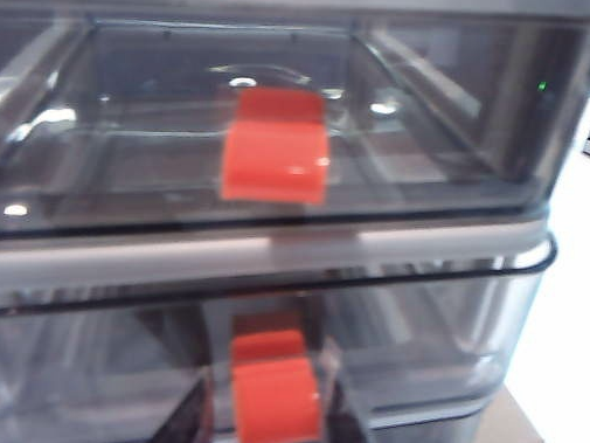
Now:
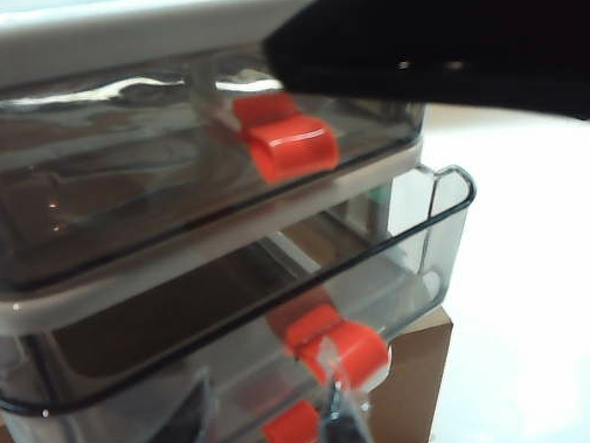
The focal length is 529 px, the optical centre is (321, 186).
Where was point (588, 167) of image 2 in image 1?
out of view
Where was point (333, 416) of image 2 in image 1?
on the gripper
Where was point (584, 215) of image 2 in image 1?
out of view
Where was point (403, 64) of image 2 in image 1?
moved
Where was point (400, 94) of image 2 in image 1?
moved
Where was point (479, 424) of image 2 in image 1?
out of view
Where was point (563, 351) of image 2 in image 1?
out of view
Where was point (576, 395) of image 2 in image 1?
out of view
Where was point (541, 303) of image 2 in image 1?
out of view
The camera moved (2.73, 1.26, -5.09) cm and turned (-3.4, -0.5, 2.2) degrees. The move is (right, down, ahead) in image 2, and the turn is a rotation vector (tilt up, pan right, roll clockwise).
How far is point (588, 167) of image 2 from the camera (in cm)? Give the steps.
In image 1: out of view, so can't triangulate
Depth by eye ≈ 58.6 cm
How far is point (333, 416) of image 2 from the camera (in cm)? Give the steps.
In image 1: it moves with the camera, so can't triangulate
Depth by eye ≈ 8.4 cm
